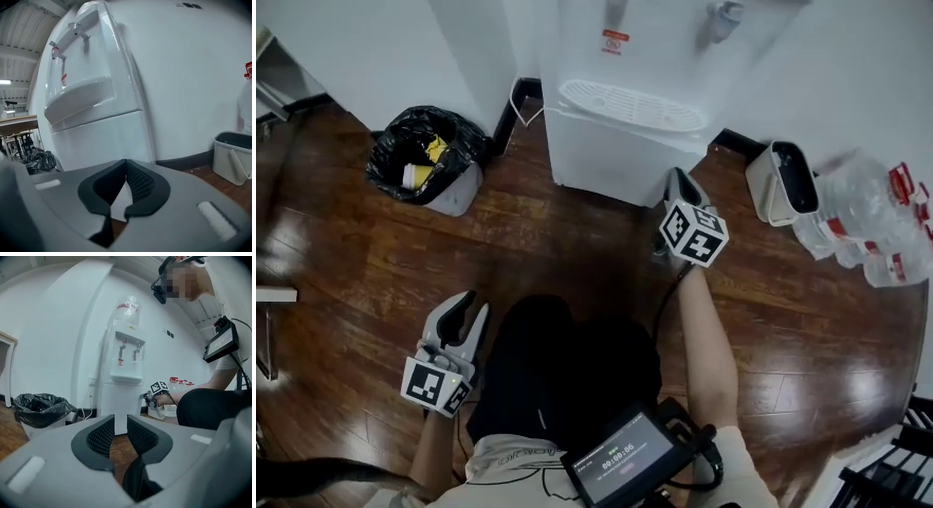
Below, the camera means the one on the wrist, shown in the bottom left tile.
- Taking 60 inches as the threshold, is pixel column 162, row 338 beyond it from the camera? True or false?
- False.
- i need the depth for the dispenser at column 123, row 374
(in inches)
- 19.2 inches.
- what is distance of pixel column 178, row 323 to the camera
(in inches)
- 51.5 inches.
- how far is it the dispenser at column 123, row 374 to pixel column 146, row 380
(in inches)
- 21.6 inches.
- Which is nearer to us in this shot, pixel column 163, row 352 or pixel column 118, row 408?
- Pixel column 118, row 408.
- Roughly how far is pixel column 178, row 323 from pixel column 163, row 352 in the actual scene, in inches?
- 46.6 inches.
